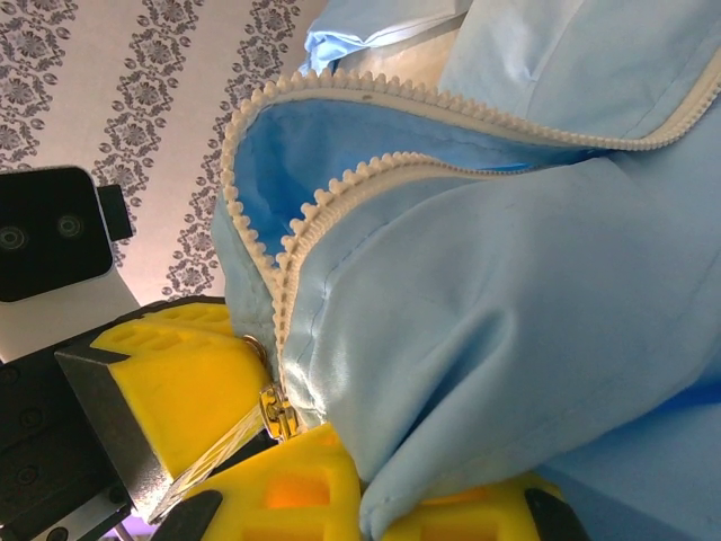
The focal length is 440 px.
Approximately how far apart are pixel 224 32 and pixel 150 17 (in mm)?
99

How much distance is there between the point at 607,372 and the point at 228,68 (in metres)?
0.71

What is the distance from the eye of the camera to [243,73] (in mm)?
668

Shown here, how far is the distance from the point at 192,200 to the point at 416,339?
67.1 centimetres

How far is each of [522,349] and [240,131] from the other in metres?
0.07

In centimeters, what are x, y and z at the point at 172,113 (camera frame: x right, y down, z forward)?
(-27.1, -23.4, 63.5)

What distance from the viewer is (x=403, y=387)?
6.6cm

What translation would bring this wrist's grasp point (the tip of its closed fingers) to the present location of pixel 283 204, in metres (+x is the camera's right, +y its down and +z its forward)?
(-0.019, -0.052, 0.011)

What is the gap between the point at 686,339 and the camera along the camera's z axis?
0.265ft

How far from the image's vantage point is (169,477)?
0.371 feet

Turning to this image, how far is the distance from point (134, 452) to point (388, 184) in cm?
10.1

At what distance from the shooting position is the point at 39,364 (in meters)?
0.14

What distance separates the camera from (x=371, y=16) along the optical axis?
0.46m

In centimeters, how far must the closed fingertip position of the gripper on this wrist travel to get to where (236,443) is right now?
4.0

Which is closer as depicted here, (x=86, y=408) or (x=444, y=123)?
(x=444, y=123)

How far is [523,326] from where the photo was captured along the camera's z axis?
0.213 ft

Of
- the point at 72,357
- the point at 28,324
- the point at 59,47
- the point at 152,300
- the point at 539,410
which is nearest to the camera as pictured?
the point at 539,410

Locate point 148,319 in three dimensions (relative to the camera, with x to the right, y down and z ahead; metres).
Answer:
(-0.071, 0.015, 0.147)

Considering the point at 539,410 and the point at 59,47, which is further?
the point at 59,47

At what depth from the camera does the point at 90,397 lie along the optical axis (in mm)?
126

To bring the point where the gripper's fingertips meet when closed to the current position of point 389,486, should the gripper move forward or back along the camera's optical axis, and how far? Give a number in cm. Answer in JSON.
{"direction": "back", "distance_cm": 3.5}

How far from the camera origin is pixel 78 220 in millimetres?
160

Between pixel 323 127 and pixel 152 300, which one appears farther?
pixel 152 300

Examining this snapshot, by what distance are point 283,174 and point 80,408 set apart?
11.0 centimetres

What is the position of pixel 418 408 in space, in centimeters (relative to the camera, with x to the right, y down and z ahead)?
(0.8, 1.9, 6.3)

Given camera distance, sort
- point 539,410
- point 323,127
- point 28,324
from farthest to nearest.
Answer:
point 28,324 > point 323,127 > point 539,410

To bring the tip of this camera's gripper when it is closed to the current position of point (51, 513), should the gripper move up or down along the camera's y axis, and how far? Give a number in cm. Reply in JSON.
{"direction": "down", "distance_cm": 3.9}
